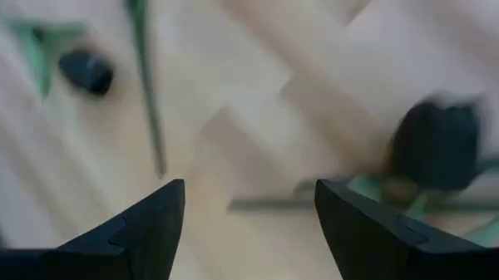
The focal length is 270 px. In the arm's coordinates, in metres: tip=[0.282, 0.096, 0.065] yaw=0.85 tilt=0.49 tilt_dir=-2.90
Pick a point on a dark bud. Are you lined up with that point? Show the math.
Dark bud: pixel (435, 147)
Where the gripper would land: (291, 167)
Error right in the picture ≈ 0.068 m
Error up in the picture ≈ 0.017 m
Picture right, in the arm's axes = (cos(yaw), sin(yaw)) = (cos(0.85), sin(0.85)) = (0.660, 0.751)
Picture up, in the arm's axes = (-sin(yaw), cos(yaw)) = (-0.751, 0.660)
Move = error right × picture right + error up × picture up = 0.068 × (0.660, 0.751) + 0.017 × (-0.751, 0.660) = (0.032, 0.062) m
New position = tip + move = (0.282, 0.096) + (0.032, 0.062) = (0.314, 0.158) m
Distance to move = √(0.032² + 0.062²) = 0.070 m
Lined up (within 0.02 m)? 0.070 ≥ 0.02, so no
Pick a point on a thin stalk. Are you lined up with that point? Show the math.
Thin stalk: pixel (146, 99)
Where the gripper would land: (291, 167)
Error right in the picture ≈ -0.110 m
Error up in the picture ≈ 0.045 m
Picture right, in the arm's axes = (cos(yaw), sin(yaw)) = (cos(0.85), sin(0.85)) = (0.660, 0.751)
Picture up, in the arm's axes = (-sin(yaw), cos(yaw)) = (-0.751, 0.660)
Move = error right × picture right + error up × picture up = -0.110 × (0.660, 0.751) + 0.045 × (-0.751, 0.660) = (-0.106, -0.053) m
New position = tip + move = (0.282, 0.096) + (-0.106, -0.053) = (0.176, 0.043) m
Distance to move = √((-0.106)² + (-0.053)²) = 0.119 m
Lined up (within 0.02 m)? 0.119 ≥ 0.02, so no
